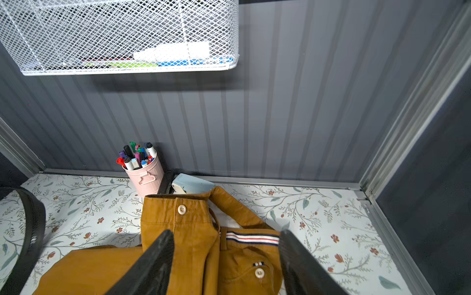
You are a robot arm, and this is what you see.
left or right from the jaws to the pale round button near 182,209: Left.
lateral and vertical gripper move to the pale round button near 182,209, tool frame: Left: 8.1 cm, down: 13.3 cm.
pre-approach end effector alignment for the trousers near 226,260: Left: 0.5 cm, down: 23.4 cm.
